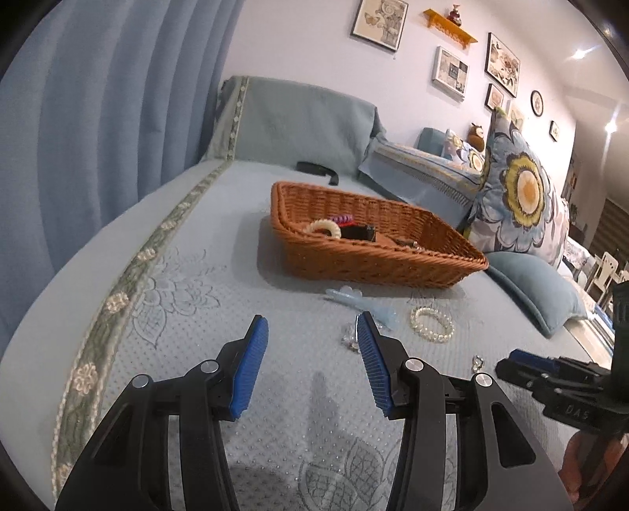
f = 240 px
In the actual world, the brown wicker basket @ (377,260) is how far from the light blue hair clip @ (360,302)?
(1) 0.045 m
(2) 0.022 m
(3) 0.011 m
1

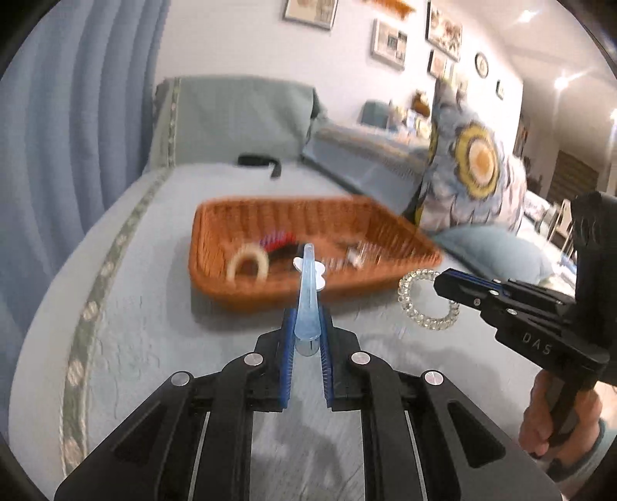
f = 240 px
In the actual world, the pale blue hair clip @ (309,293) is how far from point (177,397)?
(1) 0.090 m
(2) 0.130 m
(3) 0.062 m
1

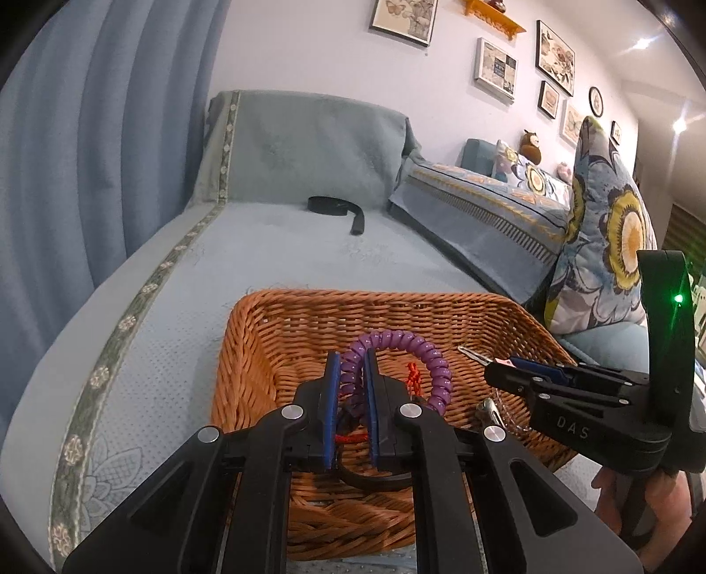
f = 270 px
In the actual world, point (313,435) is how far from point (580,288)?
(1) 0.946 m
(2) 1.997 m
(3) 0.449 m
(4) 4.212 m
3

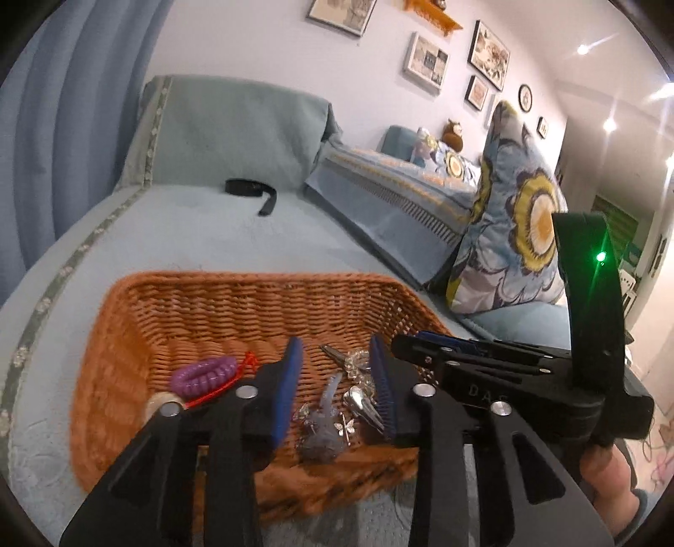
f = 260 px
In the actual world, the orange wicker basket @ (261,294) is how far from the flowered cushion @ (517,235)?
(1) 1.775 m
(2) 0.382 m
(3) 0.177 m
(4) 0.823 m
2

